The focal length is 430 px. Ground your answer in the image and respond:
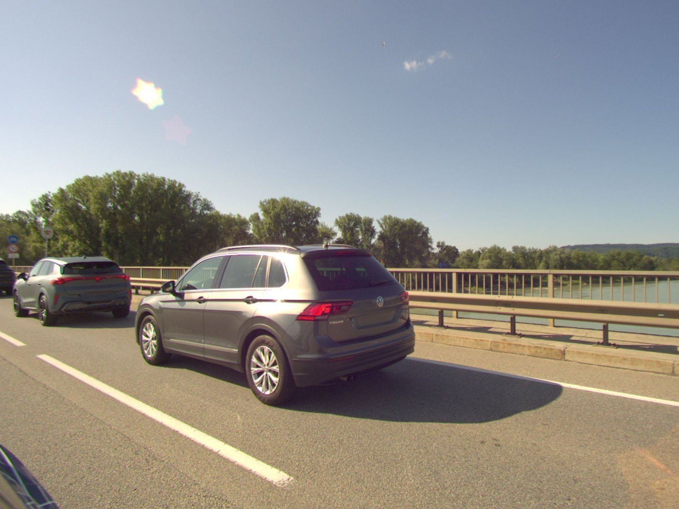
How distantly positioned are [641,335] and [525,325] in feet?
5.86

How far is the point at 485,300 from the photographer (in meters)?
6.94

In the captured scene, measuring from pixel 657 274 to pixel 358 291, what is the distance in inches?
212

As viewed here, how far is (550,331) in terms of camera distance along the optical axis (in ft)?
23.3

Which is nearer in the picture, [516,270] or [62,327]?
[516,270]

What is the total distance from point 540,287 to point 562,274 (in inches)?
17.8

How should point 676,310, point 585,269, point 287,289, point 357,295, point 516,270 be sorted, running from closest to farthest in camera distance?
point 357,295
point 287,289
point 676,310
point 585,269
point 516,270

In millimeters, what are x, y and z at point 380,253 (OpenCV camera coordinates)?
(463, -11, 4744)

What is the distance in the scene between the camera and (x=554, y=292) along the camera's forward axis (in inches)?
292

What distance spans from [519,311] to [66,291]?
9.34m

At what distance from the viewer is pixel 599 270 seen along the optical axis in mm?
7025

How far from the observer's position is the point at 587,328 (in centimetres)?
723

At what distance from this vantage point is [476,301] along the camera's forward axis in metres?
6.78

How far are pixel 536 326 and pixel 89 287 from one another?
951 centimetres

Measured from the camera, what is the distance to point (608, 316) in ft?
18.7

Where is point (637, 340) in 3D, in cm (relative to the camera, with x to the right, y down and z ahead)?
(446, 125, 628)

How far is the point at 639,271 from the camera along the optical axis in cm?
661

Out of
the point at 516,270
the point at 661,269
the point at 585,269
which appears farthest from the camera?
the point at 516,270

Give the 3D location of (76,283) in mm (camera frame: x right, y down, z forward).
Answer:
(-5831, 631, 9721)

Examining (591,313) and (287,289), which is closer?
(287,289)

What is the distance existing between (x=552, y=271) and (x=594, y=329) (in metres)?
1.14

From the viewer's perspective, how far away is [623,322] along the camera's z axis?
561cm

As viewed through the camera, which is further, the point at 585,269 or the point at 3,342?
the point at 3,342
